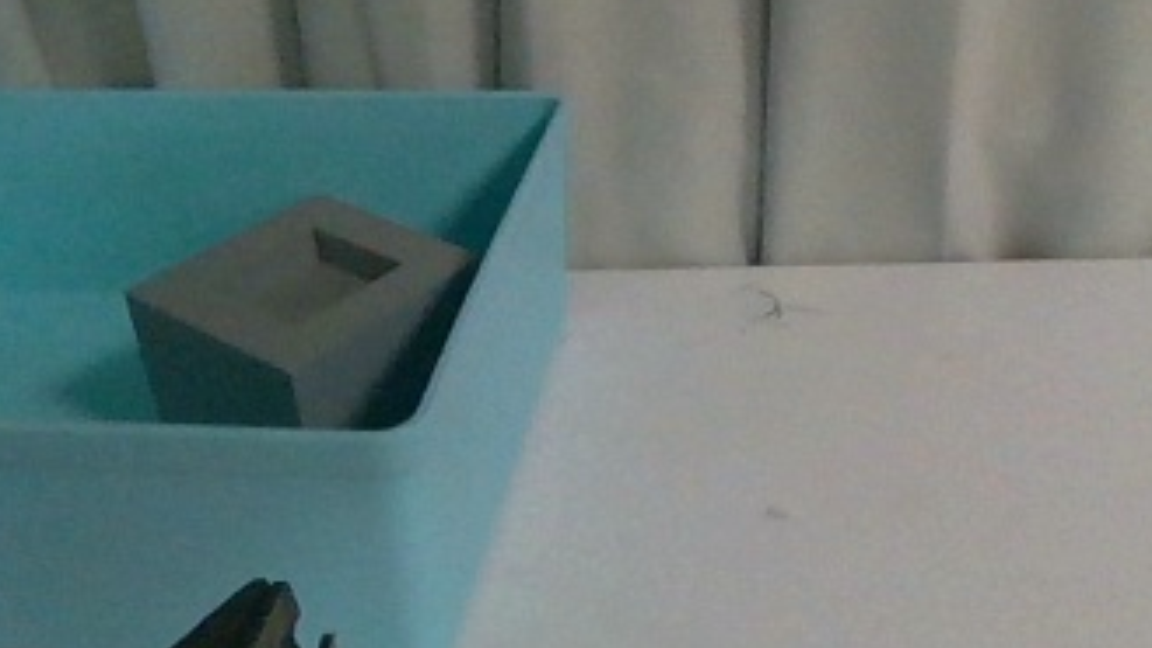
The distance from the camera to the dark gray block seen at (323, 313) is 47.9 cm.
